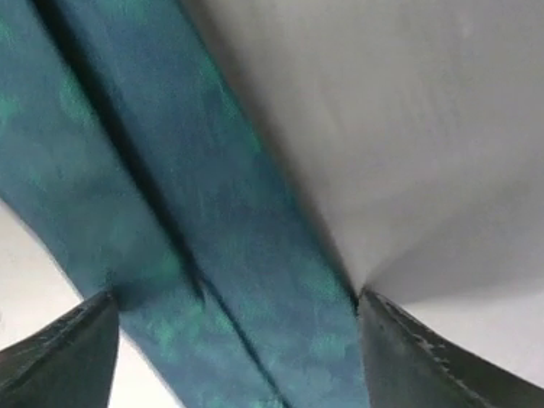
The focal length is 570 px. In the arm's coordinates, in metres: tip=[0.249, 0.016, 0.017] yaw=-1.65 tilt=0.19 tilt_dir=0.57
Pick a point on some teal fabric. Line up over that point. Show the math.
Teal fabric: at (249, 334)
Going straight down, the gripper lands at: (237, 305)
Offset right in the image ≈ 0.003 m
Offset up in the image ≈ -0.012 m
Image right, in the arm's axes = (cos(yaw), sin(yaw)) = (cos(-1.65), sin(-1.65)) = (-0.079, -0.997)
Image up, in the arm's axes = (-sin(yaw), cos(yaw)) = (0.997, -0.079)
Move = offset right × image right + offset up × image up = 0.003 × (-0.079, -0.997) + (-0.012) × (0.997, -0.079) = (-0.012, -0.002) m
New position = tip + move = (0.249, 0.016) + (-0.012, -0.002) = (0.237, 0.014) m
Length of the move = √((-0.012)² + (-0.002)²) = 0.012 m
Lined up already (within 0.02 m)? 0.012 < 0.02, so yes
